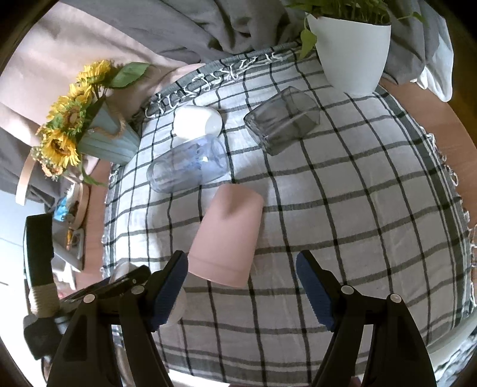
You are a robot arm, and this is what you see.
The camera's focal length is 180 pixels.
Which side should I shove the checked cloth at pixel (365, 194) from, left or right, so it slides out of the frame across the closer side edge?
left
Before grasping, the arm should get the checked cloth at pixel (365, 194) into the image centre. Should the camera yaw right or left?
right
